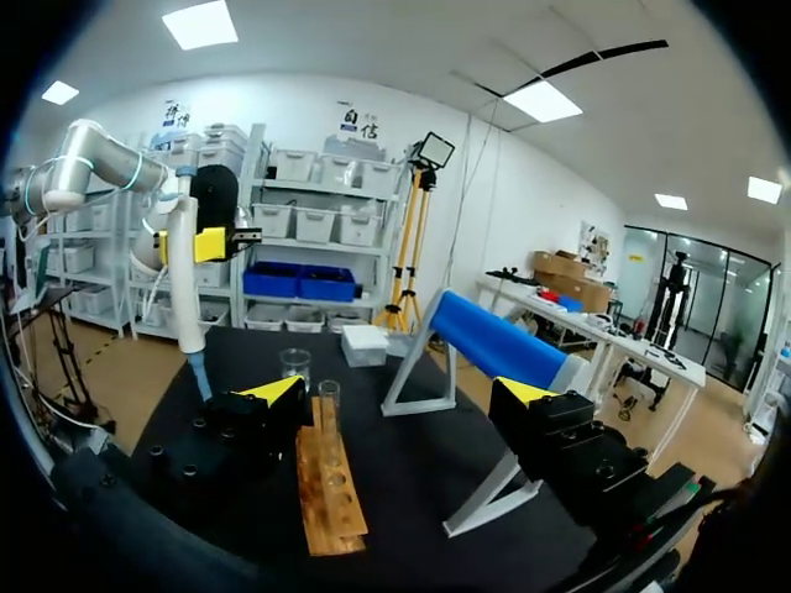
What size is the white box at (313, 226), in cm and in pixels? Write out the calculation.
Physical span ≈ 23.4 cm
Edges: (312, 242), (315, 208)
Apparent span = √((315 − 312)² + (242 − 208)²) = 34 px
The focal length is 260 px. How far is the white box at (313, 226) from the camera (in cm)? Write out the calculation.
Distance = focal length × physical span / apparent span = 260 × 23.4 / 34 = 178.9 cm
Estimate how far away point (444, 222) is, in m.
2.652
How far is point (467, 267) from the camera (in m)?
2.890
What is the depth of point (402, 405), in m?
0.502
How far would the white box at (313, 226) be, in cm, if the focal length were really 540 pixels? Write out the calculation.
Distance = focal length × physical span / apparent span = 540 × 23.4 / 34 = 371.6 cm
